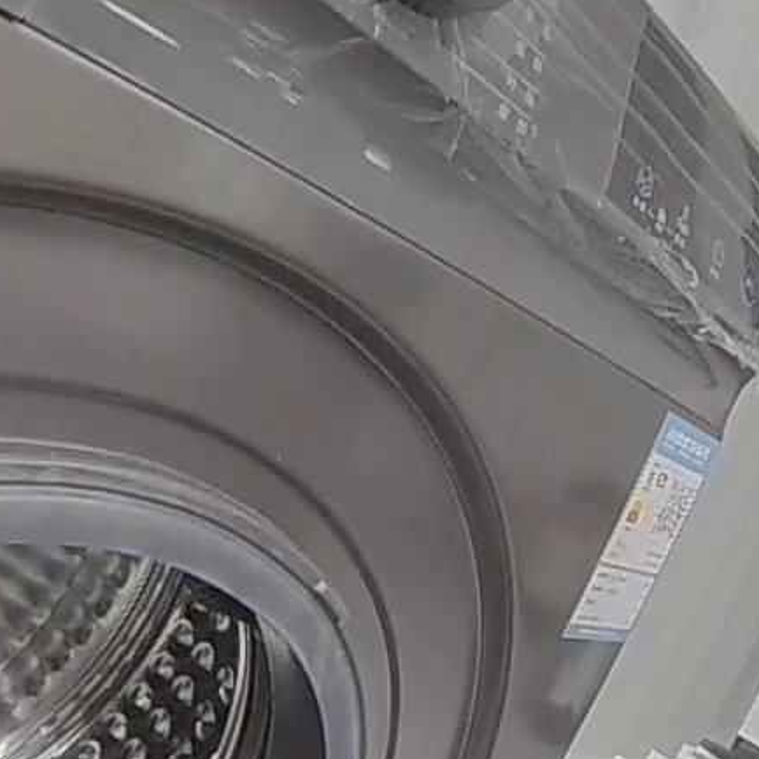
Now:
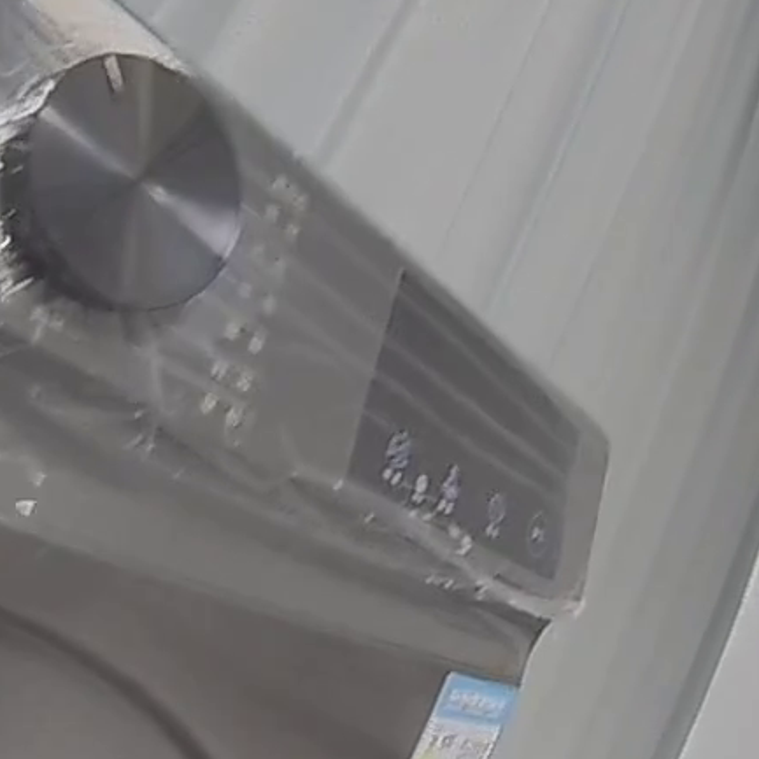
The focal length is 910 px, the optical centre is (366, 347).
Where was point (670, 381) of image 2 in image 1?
out of view
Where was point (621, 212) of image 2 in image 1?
out of view
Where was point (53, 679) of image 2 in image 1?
[359, 366]
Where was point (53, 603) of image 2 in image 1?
[369, 289]
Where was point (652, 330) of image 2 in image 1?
out of view
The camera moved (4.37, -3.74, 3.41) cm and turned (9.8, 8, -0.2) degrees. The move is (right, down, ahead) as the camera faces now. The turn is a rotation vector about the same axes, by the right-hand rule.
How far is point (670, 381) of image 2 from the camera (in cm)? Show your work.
Match in image 1: out of view, so can't triangulate
Depth: about 176.7 cm
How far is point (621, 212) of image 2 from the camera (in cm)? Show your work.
Match in image 1: out of view, so can't triangulate
Depth: about 150.3 cm
